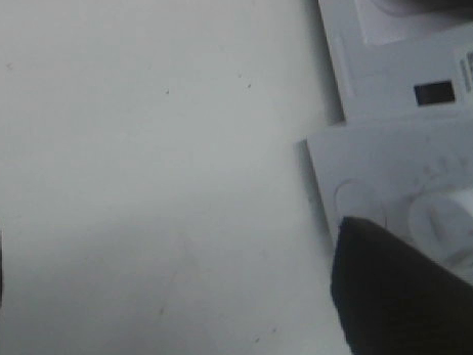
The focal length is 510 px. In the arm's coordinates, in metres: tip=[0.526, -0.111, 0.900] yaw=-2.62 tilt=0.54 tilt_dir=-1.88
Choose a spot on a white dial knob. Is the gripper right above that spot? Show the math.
White dial knob: pixel (456, 225)
Spot straight below the gripper: (38, 179)
Offset right in the picture ≈ 0.153 m
Offset up in the picture ≈ -0.012 m
Picture right, in the arm's axes = (cos(yaw), sin(yaw)) = (cos(-2.62), sin(-2.62)) = (-0.867, -0.498)
Picture up, in the arm's axes = (-sin(yaw), cos(yaw)) = (0.498, -0.867)
Move = offset right × picture right + offset up × picture up = 0.153 × (-0.867, -0.498) + (-0.012) × (0.498, -0.867) = (-0.139, -0.066) m
New position = tip + move = (0.526, -0.111) + (-0.139, -0.066) = (0.387, -0.177) m
Distance to move = √((-0.139)² + (-0.066)²) = 0.154 m
Lined up (within 0.02 m)? 0.154 ≥ 0.02, so no
